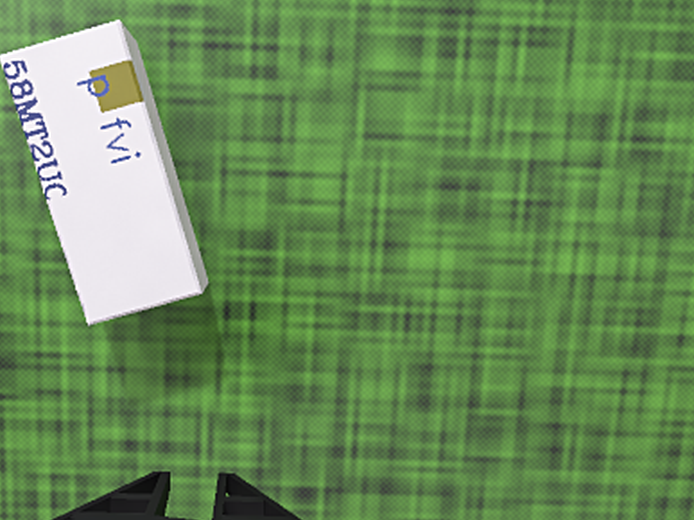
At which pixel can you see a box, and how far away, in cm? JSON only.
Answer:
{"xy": [106, 171], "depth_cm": 12.4}

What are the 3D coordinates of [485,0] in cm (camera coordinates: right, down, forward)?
(3.5, -6.8, 15.5)

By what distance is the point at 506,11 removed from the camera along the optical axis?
0.156 metres

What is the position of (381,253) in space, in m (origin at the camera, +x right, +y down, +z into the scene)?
(0.009, -0.002, 0.158)

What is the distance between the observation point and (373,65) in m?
0.152

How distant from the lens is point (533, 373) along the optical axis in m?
0.169

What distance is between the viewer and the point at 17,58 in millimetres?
118

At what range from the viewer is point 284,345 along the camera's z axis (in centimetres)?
15.6

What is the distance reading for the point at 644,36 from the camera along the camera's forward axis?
16.3cm

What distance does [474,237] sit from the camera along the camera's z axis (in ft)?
0.531

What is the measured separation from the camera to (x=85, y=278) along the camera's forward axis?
126 millimetres
